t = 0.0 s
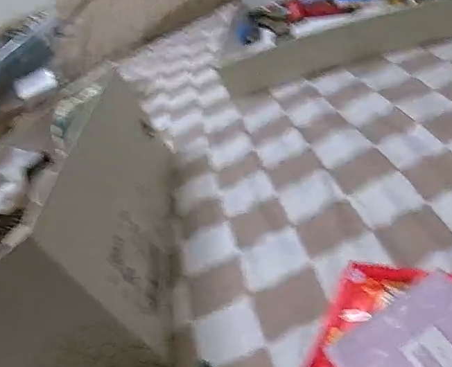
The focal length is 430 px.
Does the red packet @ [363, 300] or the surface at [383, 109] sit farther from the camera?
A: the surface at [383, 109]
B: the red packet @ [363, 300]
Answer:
A
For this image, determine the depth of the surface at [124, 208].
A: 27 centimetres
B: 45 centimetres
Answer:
A
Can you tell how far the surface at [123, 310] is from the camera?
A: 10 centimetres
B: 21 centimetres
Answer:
B
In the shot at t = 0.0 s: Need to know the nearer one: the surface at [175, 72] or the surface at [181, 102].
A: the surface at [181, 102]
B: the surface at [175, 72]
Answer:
A
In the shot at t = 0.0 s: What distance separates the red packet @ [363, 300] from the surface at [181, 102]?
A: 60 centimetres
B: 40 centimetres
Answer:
B
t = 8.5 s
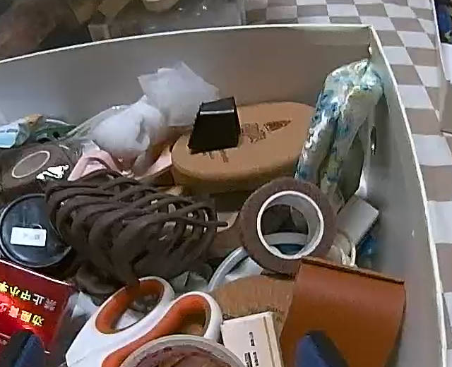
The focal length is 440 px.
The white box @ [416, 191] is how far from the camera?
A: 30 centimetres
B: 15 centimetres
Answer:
B
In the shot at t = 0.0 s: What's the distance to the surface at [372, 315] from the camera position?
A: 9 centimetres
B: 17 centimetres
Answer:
B
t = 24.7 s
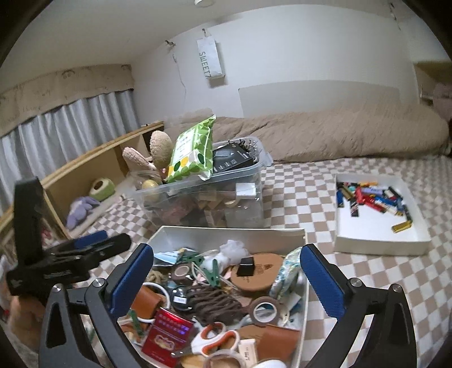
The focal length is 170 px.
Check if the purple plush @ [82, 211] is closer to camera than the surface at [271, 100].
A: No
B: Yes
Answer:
B
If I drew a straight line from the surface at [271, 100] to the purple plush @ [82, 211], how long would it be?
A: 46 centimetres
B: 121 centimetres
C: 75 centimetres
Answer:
B
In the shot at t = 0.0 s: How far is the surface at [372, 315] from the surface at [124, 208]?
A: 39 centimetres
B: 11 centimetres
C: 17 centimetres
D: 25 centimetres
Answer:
C
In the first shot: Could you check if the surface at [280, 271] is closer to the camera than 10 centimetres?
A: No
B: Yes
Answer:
A
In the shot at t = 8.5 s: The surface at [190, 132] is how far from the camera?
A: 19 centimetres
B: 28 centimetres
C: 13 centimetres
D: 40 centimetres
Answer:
B
